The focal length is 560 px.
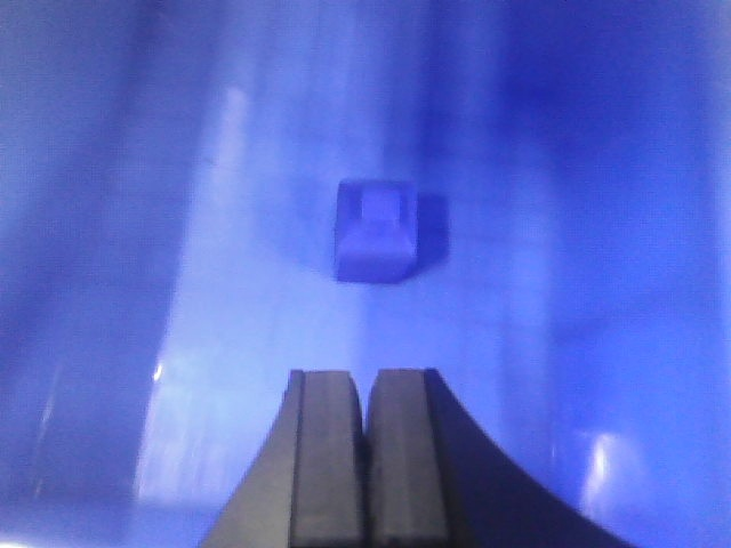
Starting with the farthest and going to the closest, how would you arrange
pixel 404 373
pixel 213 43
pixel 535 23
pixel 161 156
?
pixel 535 23 > pixel 213 43 > pixel 161 156 > pixel 404 373

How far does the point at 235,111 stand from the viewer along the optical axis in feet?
1.34

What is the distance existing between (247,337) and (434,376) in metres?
0.27

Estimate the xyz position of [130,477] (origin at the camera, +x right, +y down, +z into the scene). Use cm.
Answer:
(-13.6, 13.0, 32.9)

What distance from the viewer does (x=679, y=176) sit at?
0.26m

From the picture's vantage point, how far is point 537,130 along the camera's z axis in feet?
1.40

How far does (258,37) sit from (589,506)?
38.5 centimetres

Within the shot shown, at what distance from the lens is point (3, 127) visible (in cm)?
27.4

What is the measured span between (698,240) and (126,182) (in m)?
0.34

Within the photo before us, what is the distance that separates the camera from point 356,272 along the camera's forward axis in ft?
1.12

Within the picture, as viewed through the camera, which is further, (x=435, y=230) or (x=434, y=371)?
(x=435, y=230)

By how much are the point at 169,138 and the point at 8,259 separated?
0.14m

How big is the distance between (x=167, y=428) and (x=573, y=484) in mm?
241

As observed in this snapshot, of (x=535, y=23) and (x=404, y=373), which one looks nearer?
(x=404, y=373)

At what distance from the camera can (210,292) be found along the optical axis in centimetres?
36.6

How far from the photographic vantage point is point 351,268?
0.34 m

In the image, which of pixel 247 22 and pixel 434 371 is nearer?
pixel 434 371

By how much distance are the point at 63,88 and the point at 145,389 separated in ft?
0.60

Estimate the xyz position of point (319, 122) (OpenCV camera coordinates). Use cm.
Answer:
(-3.4, -9.7, 41.4)

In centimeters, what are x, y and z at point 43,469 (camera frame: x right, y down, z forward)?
(-18.2, 12.3, 32.0)

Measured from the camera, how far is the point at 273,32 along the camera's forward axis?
0.43 meters

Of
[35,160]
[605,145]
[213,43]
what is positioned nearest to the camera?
[35,160]

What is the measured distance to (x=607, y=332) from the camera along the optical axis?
1.019 feet
